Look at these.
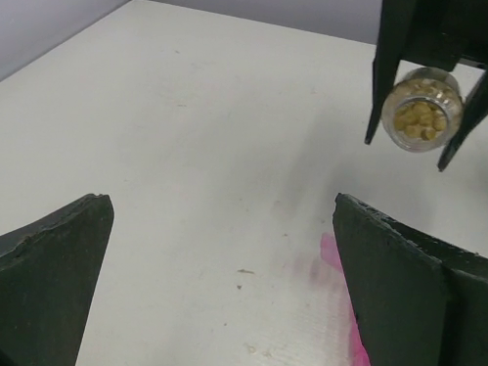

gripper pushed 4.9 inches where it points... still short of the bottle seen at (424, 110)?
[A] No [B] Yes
A

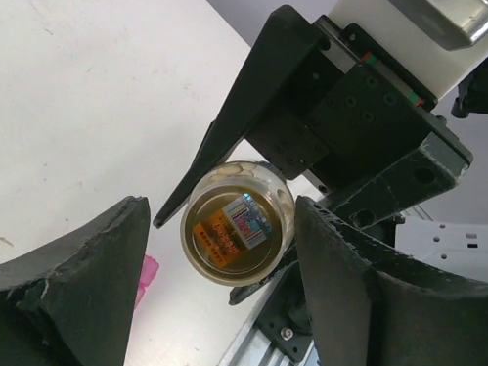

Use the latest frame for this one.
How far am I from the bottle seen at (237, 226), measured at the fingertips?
0.5 inches

